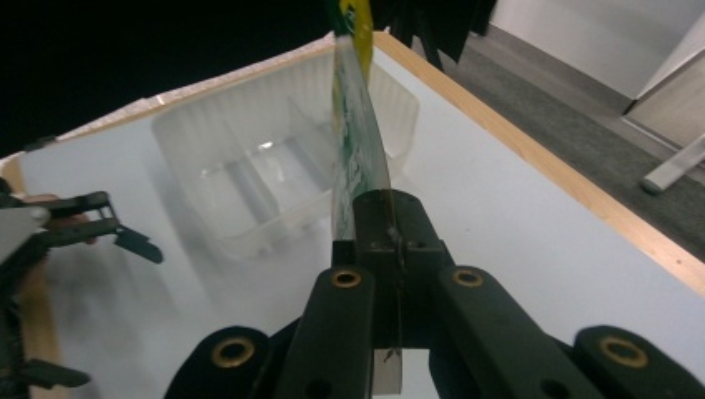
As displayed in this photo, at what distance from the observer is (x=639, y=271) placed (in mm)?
353

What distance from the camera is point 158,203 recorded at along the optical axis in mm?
390

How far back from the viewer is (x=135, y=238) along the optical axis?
288 millimetres

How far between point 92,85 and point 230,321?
45.88 inches

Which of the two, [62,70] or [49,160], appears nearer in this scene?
[49,160]

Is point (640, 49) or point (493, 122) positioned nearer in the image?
point (493, 122)

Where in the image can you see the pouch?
(356, 142)

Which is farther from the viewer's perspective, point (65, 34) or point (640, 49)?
point (640, 49)

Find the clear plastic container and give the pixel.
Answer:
[275, 167]

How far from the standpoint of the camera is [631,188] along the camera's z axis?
124.7 cm

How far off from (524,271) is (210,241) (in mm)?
312

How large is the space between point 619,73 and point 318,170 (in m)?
1.524

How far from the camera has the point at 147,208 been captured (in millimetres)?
386

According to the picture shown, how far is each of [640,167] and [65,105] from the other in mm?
1958

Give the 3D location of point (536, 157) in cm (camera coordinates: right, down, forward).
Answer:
(24.0, -5.5, 46.9)

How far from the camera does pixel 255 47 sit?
1384 mm

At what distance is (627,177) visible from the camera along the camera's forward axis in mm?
1277

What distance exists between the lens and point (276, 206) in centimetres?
37.4

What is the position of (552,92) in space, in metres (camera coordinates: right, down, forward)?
(0.867, -0.461, 1.550)
